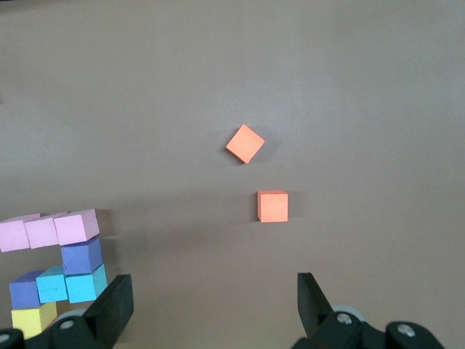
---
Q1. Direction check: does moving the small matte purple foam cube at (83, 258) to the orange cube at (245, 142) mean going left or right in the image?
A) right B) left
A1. A)

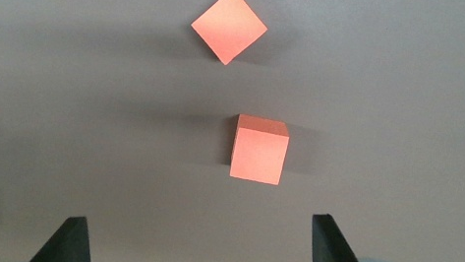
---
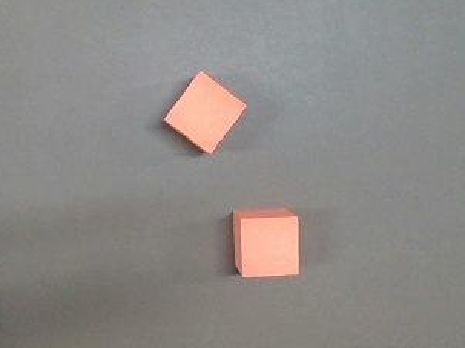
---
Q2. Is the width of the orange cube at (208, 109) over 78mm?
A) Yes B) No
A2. B)

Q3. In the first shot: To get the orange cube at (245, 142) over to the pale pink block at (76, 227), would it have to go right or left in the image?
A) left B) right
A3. A)

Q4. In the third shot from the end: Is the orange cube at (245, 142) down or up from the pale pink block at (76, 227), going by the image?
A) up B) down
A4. A)

